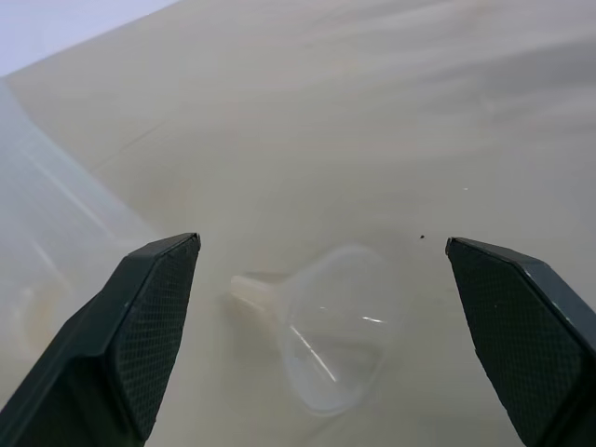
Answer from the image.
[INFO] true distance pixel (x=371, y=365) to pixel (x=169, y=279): 79 mm
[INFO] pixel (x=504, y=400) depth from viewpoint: 74 mm
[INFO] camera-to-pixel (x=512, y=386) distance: 71 mm
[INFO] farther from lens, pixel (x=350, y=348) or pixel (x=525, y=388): pixel (x=350, y=348)
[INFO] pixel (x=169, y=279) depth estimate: 77 mm
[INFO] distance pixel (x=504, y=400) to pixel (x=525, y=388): 8 mm
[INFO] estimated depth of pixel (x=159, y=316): 72 mm
